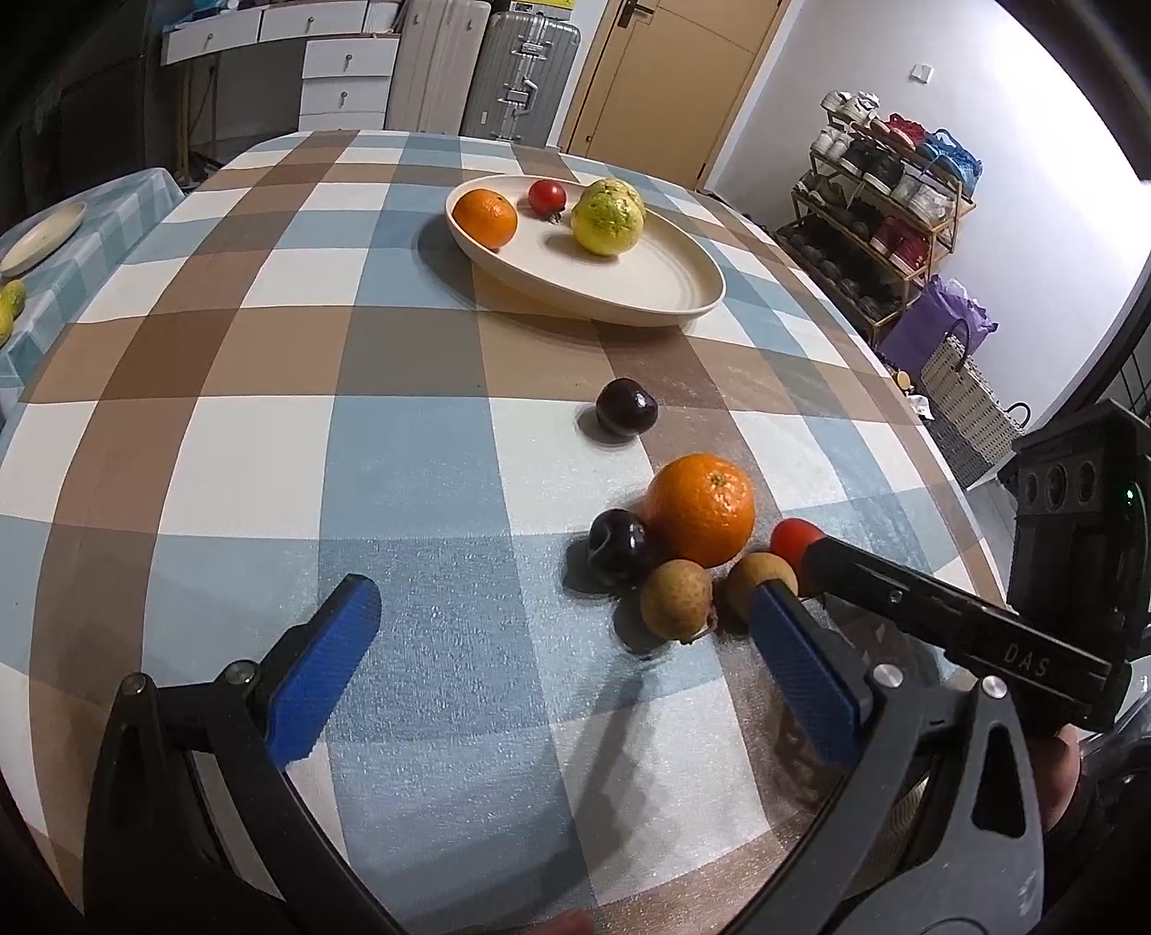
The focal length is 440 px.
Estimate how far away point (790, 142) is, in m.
1.698
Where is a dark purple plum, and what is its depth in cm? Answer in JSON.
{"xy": [626, 418], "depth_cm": 18.4}
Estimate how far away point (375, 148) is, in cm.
37.1
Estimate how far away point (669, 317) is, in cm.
22.9
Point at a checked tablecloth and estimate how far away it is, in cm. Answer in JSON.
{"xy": [216, 403], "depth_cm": 14.3}
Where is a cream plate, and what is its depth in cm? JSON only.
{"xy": [648, 288], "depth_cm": 28.8}
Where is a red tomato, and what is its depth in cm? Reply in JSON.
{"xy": [547, 195], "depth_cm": 30.5}
